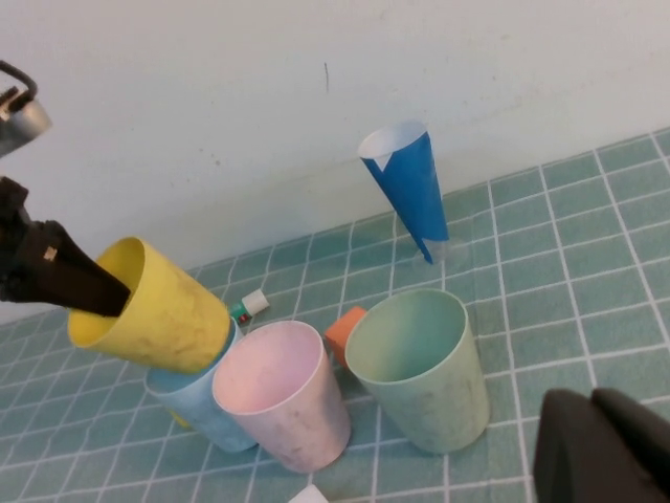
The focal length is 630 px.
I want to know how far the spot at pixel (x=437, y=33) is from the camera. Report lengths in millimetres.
523
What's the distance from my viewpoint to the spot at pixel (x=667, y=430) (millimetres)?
94
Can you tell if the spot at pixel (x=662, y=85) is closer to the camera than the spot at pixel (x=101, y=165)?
yes
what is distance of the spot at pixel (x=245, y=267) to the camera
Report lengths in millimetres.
665
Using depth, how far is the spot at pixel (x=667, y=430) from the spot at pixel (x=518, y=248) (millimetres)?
428
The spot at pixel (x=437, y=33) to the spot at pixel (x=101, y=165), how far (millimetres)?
357
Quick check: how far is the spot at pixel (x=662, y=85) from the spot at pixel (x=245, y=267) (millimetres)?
417
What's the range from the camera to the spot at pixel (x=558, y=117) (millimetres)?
555
